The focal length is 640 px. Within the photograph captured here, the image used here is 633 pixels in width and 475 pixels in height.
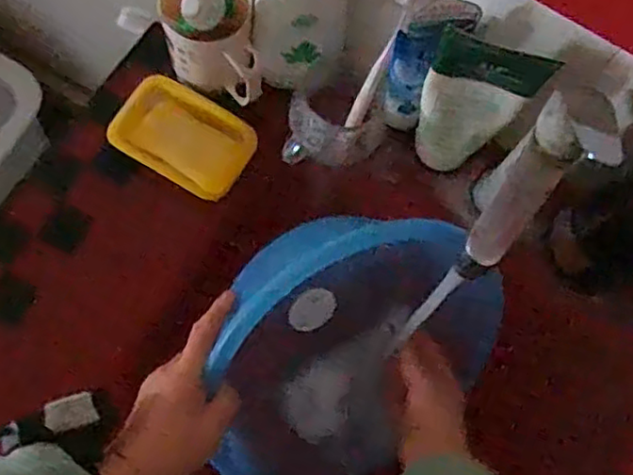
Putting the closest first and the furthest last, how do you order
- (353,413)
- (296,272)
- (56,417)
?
(56,417) → (296,272) → (353,413)

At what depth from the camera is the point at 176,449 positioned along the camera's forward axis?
0.454 meters

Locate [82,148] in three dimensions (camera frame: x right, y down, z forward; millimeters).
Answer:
(-221, -84, 604)

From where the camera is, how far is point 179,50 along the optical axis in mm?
583

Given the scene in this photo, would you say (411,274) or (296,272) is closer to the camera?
(296,272)

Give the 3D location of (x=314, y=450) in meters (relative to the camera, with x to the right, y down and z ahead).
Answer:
(-0.002, 0.209, 0.628)

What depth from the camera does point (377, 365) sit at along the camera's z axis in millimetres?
640

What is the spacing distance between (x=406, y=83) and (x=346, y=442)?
349mm

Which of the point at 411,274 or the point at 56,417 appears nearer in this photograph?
the point at 56,417

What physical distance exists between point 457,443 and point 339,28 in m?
0.387

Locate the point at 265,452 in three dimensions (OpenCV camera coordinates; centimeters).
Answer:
(-5.0, 20.8, 61.9)

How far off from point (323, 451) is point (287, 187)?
0.265 metres

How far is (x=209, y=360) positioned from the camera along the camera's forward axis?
470 millimetres

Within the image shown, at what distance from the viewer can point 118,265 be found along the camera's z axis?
2.003ft

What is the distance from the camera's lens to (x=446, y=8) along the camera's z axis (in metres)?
0.483

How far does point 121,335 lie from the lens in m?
0.602

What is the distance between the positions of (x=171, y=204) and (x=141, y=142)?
65 millimetres

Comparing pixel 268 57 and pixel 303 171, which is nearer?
pixel 268 57

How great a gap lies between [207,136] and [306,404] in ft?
0.919

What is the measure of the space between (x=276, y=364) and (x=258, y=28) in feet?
1.032

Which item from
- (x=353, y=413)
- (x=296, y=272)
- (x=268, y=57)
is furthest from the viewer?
(x=353, y=413)

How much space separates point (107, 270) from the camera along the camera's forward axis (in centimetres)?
60.9

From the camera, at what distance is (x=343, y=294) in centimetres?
63.1
